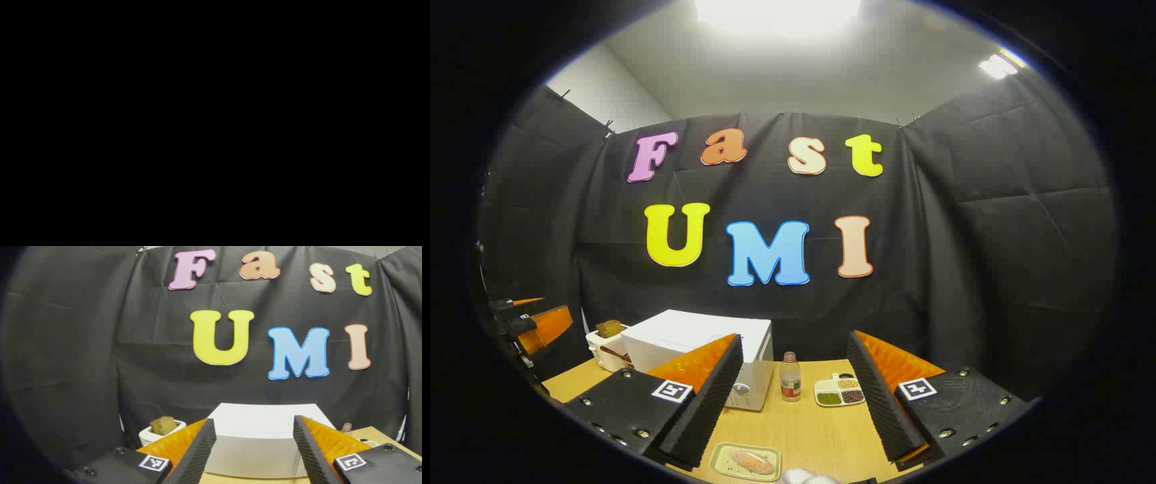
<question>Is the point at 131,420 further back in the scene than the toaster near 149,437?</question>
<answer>Yes</answer>
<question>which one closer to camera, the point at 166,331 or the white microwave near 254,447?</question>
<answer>Going with the white microwave near 254,447.</answer>
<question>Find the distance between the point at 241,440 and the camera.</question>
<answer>48.1 cm.</answer>
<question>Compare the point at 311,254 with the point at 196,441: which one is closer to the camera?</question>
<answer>Looks like the point at 196,441.</answer>
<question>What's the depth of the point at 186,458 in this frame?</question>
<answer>Close to 9.2 cm.</answer>
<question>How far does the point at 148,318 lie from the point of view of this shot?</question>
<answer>Somewhere near 95.1 cm.</answer>
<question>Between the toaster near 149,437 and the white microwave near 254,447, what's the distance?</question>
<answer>The distance is about 39.3 cm.</answer>
